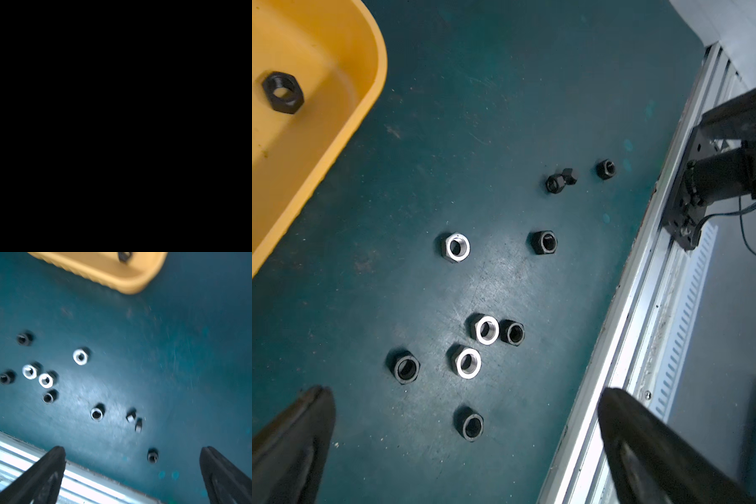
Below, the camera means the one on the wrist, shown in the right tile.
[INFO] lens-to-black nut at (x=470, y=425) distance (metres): 0.250
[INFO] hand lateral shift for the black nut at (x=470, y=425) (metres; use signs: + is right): 0.003
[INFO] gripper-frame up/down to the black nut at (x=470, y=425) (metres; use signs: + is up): -0.160
